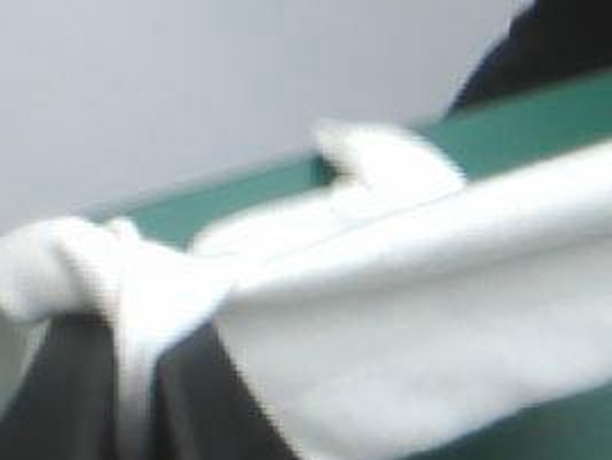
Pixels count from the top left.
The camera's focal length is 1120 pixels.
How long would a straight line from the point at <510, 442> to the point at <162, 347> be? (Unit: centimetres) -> It's about 52.0 centimetres.
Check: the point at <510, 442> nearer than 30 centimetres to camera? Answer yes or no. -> no
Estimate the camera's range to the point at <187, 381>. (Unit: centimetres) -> The camera is 9.9 centimetres from the point at <187, 381>.
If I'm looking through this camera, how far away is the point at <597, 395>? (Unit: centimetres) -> 63.8 centimetres or so.
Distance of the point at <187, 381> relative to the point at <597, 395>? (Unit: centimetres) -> roughly 56.6 centimetres
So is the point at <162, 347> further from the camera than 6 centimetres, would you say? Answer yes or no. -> yes
